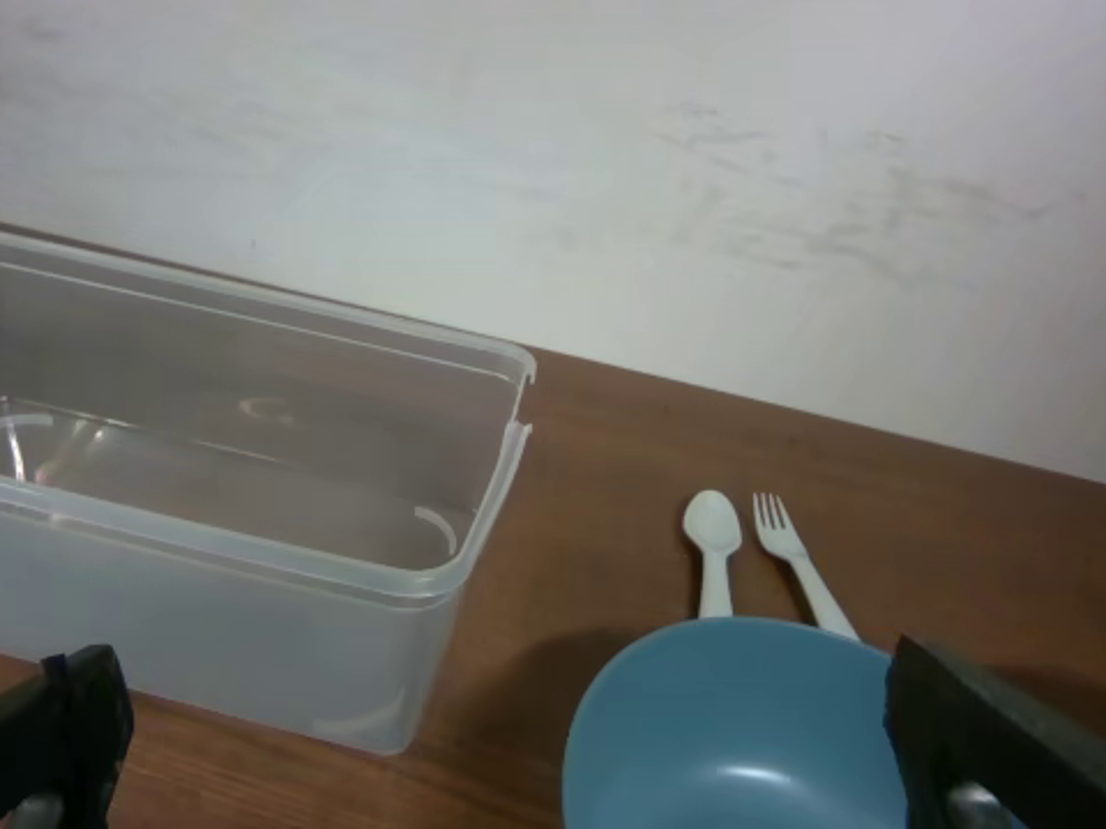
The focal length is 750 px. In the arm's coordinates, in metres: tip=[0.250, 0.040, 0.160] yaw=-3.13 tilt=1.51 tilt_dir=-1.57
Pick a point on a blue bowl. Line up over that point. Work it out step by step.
Blue bowl: at (738, 726)
Going straight down, the gripper lands: below the image
Error right in the image ≈ 0.118 m
Error up in the image ≈ 0.126 m
Image right, in the arm's axes = (cos(yaw), sin(yaw)) = (cos(-3.13), sin(-3.13)) = (-1.000, -0.012)
Image up, in the arm's axes = (-sin(yaw), cos(yaw)) = (0.012, -1.000)
Move = error right × image right + error up × image up = 0.118 × (-1.000, -0.012) + 0.126 × (0.012, -1.000) = (-0.116, -0.127) m
Goal = tip + move = (0.250, 0.040) + (-0.116, -0.127) = (0.134, -0.087) m
Distance to move = √((-0.116)² + (-0.127)²) = 0.172 m
Already lined up (within 0.02 m)? 0.172 ≥ 0.02, so no
